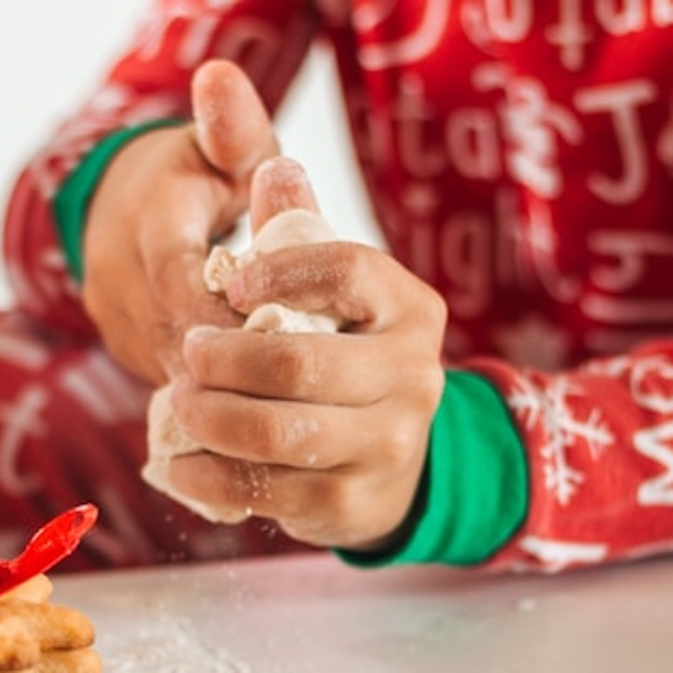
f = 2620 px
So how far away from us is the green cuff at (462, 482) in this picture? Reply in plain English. Approximately 64.2 centimetres.
